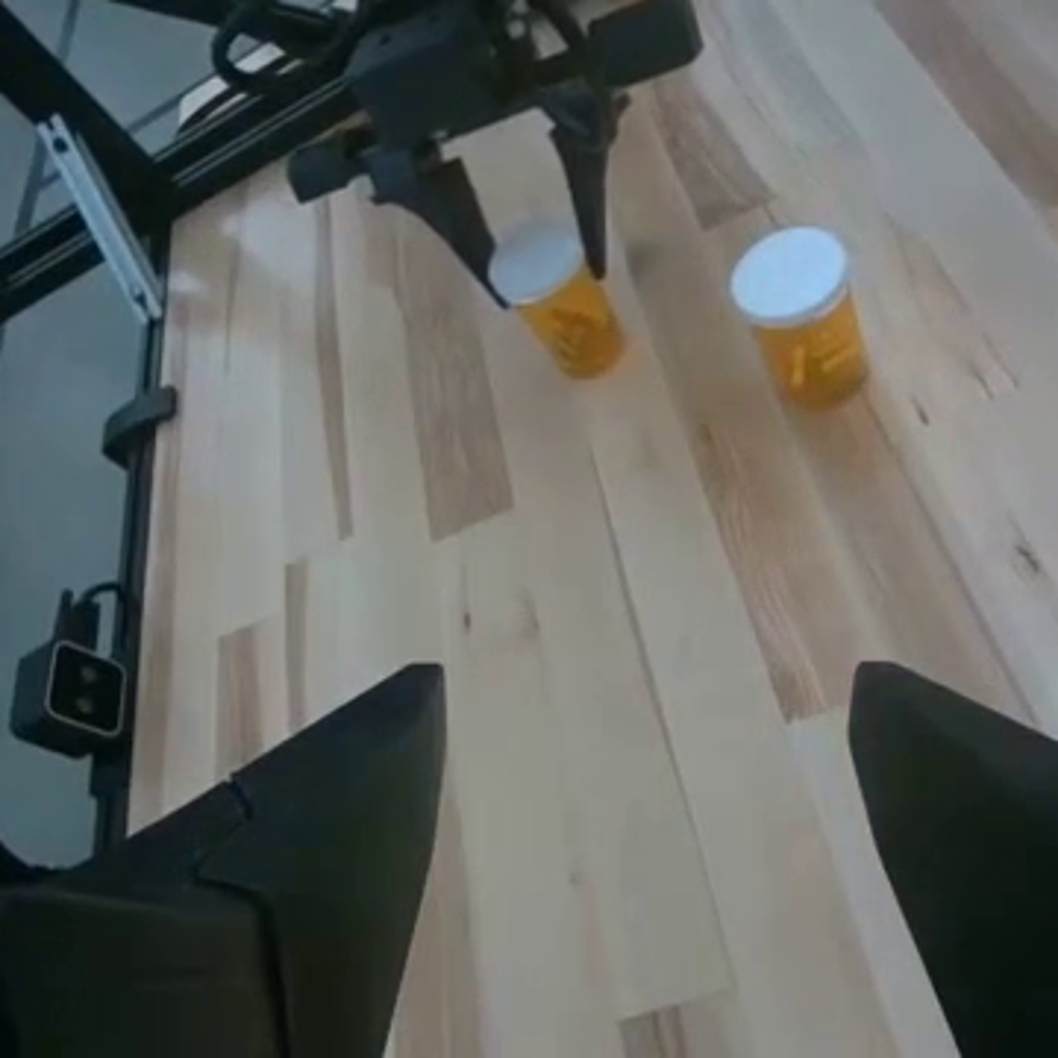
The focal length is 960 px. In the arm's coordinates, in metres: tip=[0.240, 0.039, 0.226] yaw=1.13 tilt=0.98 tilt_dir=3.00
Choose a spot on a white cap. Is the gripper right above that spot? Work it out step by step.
White cap: at (794, 265)
Going straight down, the gripper lands at: (904, 971)
Error right in the picture ≈ 0.011 m, after correcting for the viewing angle (in raw pixels, the point is left of the landing spot)
Error up in the picture ≈ 0.240 m
Picture right, in the arm's axes = (cos(yaw), sin(yaw)) = (cos(1.13), sin(1.13)) = (0.427, 0.904)
Picture up, in the arm's axes = (-sin(yaw), cos(yaw)) = (-0.904, 0.427)
Move = error right × picture right + error up × picture up = 0.011 × (0.427, 0.904) + 0.240 × (-0.904, 0.427) = (-0.212, 0.112) m
Target = tip + move = (0.240, 0.039) + (-0.212, 0.112) = (0.028, 0.151) m
Distance to move = √((-0.212)² + 0.112²) = 0.240 m
Lined up (within 0.02 m)? 0.240 ≥ 0.02, so no
